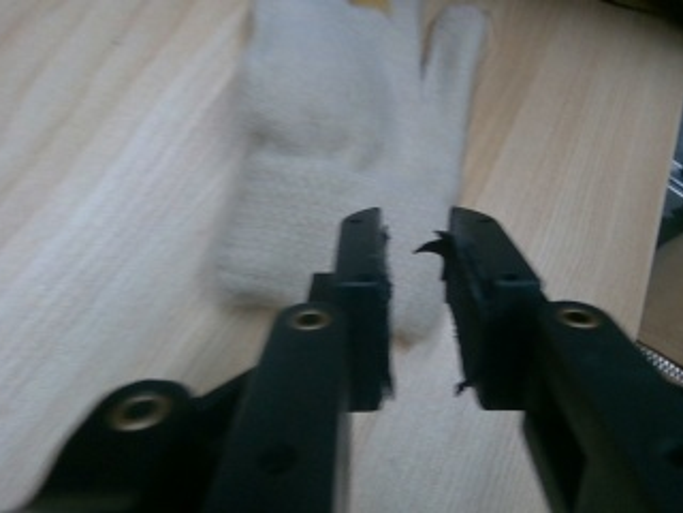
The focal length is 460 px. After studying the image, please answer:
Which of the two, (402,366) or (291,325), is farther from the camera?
(402,366)

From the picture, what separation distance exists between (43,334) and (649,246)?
0.229 m

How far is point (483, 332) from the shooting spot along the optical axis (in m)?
0.077

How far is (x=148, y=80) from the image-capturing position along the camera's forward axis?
0.583 feet

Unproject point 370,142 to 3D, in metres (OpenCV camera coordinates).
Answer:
(0.011, -0.044, 0.178)

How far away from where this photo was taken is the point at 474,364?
0.081 m

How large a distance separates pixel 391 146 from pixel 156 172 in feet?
0.280

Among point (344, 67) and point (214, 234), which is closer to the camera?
point (214, 234)

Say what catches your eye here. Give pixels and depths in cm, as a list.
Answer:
- glove [338, 105]: 17.3 cm

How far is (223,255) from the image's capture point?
0.144 m

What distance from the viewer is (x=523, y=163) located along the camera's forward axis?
196mm

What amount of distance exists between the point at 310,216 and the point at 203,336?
1.97 inches

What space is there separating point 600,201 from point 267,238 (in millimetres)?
148

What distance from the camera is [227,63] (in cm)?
18.7

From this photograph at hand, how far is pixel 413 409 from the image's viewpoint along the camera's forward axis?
0.148 metres

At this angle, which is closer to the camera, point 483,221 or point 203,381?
point 483,221

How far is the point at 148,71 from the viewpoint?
0.179 meters

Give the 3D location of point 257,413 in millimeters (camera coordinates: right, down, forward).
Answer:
(-10, 19, 58)
